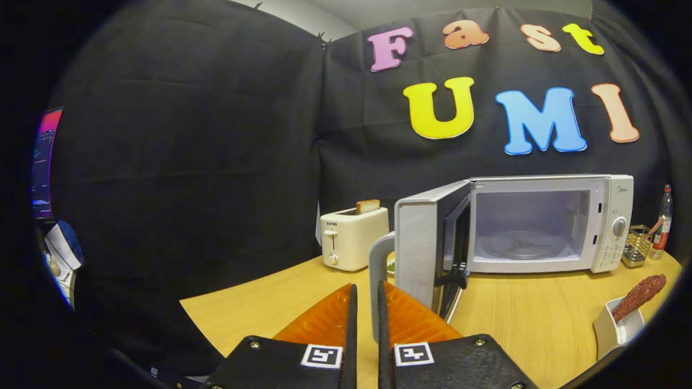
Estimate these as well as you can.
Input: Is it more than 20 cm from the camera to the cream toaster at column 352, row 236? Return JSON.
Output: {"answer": true}
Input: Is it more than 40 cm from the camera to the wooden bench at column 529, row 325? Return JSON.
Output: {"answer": false}
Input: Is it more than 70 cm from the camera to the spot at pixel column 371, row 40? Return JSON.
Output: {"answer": true}
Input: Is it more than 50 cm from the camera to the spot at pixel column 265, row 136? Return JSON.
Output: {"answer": true}
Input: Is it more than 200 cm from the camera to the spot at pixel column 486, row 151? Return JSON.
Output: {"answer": false}
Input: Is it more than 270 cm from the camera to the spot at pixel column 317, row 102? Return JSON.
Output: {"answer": false}
